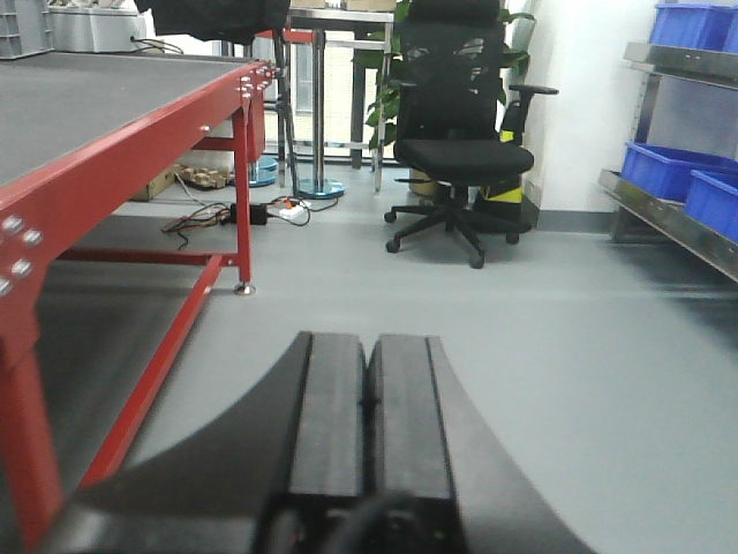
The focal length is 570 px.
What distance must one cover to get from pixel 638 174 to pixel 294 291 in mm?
1482

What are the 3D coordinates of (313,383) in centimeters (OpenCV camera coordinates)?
(-0.8, 2.4, 10.2)

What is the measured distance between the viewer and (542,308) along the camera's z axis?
206.6 cm

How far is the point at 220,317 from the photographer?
1.924m

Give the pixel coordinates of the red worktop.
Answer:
[115, 115]

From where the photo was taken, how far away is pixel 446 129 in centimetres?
266.0

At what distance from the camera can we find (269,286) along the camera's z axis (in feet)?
7.061

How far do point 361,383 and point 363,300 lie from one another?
1979 mm

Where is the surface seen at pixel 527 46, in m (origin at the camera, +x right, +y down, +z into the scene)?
(0.894, -1.076, 3.044)

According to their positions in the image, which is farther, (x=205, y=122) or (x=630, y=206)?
(x=630, y=206)

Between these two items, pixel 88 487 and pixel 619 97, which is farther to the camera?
pixel 619 97

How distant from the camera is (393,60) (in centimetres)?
307.1

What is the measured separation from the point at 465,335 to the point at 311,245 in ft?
3.060

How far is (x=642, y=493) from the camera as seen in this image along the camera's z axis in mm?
1273

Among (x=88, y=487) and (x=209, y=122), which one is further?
(x=209, y=122)

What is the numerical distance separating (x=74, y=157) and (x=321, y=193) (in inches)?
94.80

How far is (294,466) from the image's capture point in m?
0.082

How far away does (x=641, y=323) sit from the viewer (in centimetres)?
198.7
